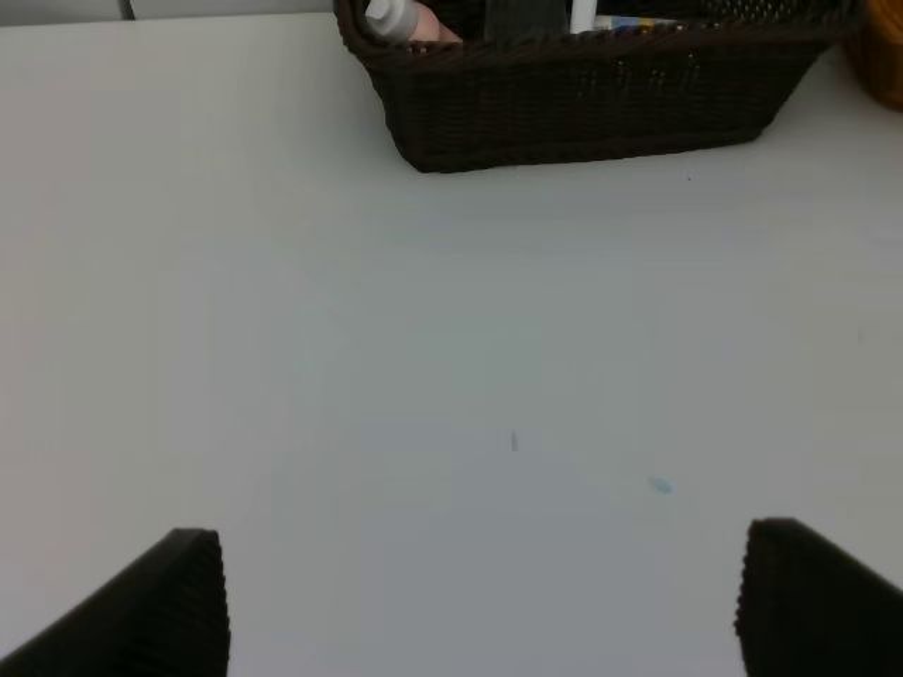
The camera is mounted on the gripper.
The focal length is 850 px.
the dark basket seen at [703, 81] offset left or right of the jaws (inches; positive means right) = 5.1
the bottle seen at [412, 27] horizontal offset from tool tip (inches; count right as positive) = -1.0
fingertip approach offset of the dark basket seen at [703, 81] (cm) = 37.4
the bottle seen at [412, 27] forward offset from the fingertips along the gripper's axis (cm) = 35.3
